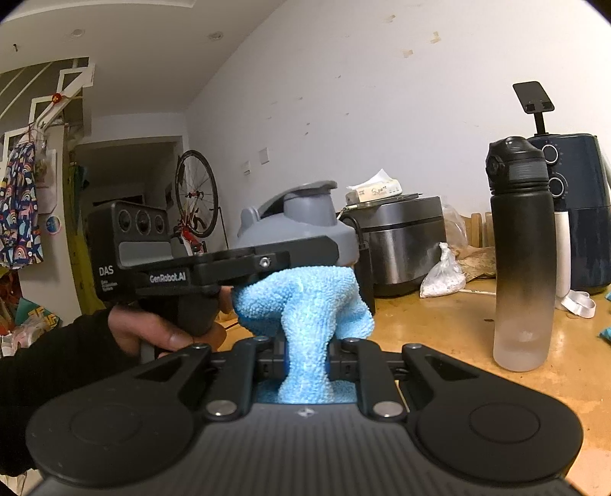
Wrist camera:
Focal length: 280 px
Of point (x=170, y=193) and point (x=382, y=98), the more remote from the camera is point (x=170, y=193).
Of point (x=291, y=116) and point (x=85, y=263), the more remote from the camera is point (x=85, y=263).
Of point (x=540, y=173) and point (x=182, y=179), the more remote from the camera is point (x=182, y=179).
